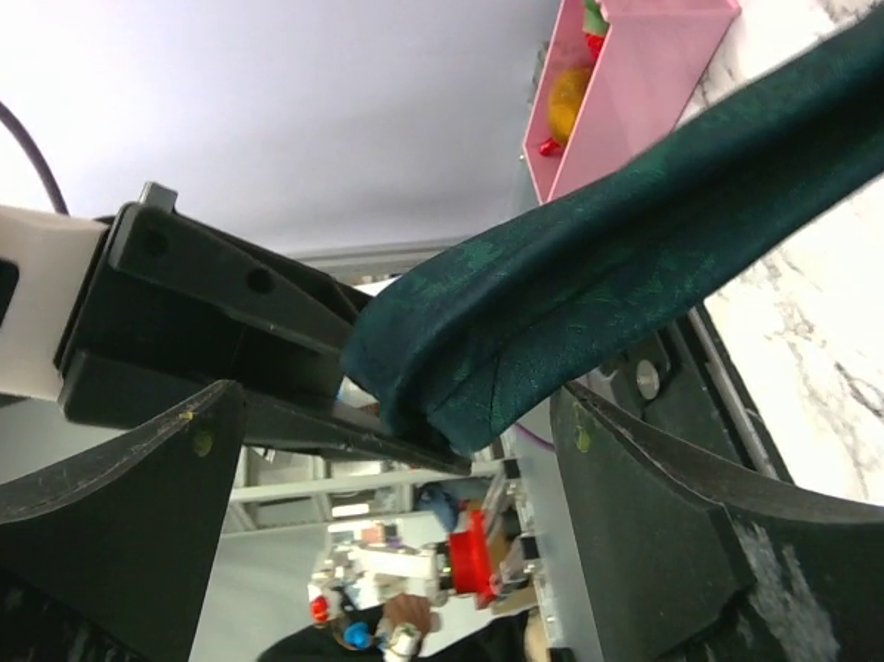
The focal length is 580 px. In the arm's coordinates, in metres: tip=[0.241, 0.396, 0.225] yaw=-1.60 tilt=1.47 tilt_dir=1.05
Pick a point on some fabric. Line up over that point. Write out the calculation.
Fabric: at (509, 315)
Spot straight below the gripper: (406, 386)
Offset right in the picture ≈ 0.008 m
Offset up in the picture ≈ 0.021 m
Picture right, in the arm's axes = (cos(yaw), sin(yaw)) = (cos(-1.60), sin(-1.60)) = (-0.029, -1.000)
Picture up, in the arm's axes = (-sin(yaw), cos(yaw)) = (1.000, -0.029)
Move = offset right * picture right + offset up * picture up = 0.008 * (-0.029, -1.000) + 0.021 * (1.000, -0.029) = (0.021, -0.009) m
New position = tip + move = (0.241, 0.396) + (0.021, -0.009) = (0.262, 0.387) m
Length of the move = sqrt(0.021^2 + (-0.009)^2) = 0.023 m
Already lined up (within 0.02 m)? 0.023 >= 0.02, so no
